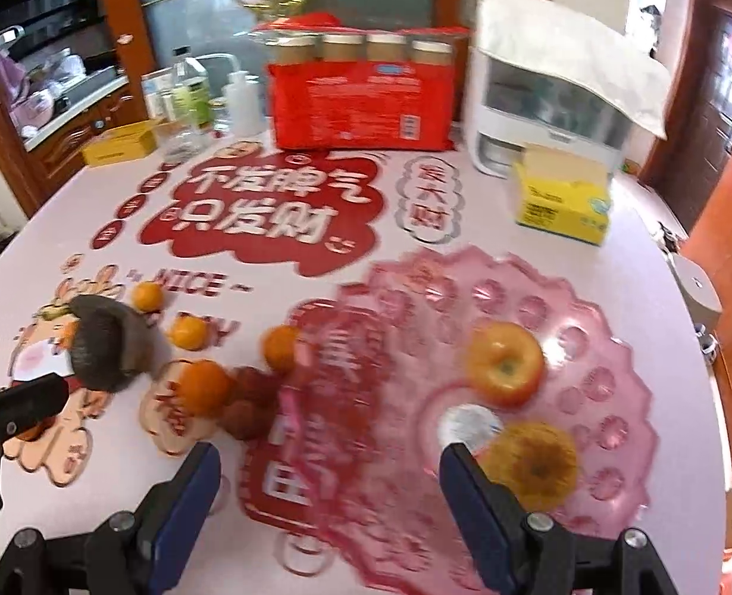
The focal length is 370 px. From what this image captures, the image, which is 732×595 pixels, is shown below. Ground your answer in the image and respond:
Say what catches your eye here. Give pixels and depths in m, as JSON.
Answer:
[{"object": "speckled yellow pear", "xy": [534, 465], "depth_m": 0.189}, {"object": "red-yellow apple", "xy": [504, 364], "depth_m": 0.243}, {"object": "pink scalloped plate", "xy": [507, 274], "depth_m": 0.296}]

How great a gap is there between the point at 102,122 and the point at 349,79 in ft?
4.983

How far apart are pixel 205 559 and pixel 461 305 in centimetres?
28.5

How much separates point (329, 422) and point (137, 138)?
0.666m

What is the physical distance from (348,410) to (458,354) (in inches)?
4.40

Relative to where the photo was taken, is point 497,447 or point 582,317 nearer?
point 497,447

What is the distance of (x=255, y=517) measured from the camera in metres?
0.214

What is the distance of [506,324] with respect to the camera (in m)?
0.254

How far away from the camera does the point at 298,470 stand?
0.581 ft

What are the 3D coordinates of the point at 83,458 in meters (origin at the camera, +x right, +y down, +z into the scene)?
(-0.248, 0.134, 0.224)

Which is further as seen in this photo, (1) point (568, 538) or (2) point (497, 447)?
(2) point (497, 447)

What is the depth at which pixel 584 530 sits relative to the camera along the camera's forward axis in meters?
0.172

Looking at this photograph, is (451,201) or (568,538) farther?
(451,201)

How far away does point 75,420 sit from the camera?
24.6 centimetres

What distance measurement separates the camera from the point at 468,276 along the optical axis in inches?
11.78

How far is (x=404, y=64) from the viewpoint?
45.2 centimetres

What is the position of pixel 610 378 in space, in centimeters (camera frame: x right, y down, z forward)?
(20.1, 5.6, 24.2)

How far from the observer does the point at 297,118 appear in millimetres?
503
